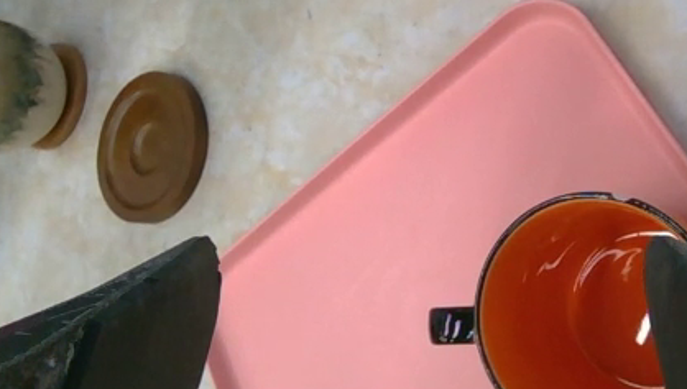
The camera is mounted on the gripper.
The spot at (66, 324) is how far from the camera? Answer in a sentence. Answer: Along the camera's viewing axis, the spot at (66, 324) is 10.2 centimeters out.
When you look at this photo, can you tell me which of the two, the spot at (587, 155) or the spot at (74, 105), is positioned farther away from the camera that took it? Answer in a sentence. Answer: Between the spot at (587, 155) and the spot at (74, 105), the more distant from the lens is the spot at (74, 105).
Who is nearer to the camera, the spot at (206, 338) or the spot at (646, 347)? Answer in a sentence. Answer: In this photo, of the spot at (206, 338) and the spot at (646, 347), the one closer to the camera is the spot at (206, 338).
Is the separation between the spot at (446, 381) and the camera under 20 centimeters? Answer: nope
In this picture, how far from the camera is the spot at (130, 41)? Answer in a sentence. Answer: In this image, the depth of the spot at (130, 41) is roughly 57.4 centimeters.
